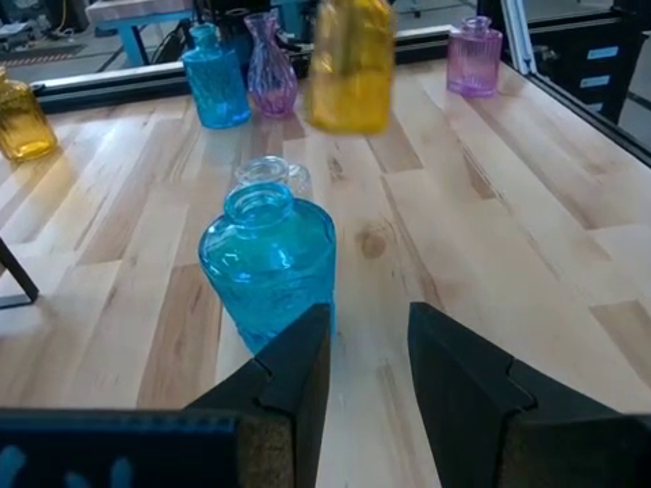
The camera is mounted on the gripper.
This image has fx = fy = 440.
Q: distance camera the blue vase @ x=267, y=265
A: approx. 0.205 m
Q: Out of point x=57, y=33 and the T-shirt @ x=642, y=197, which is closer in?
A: no T-shirt visible
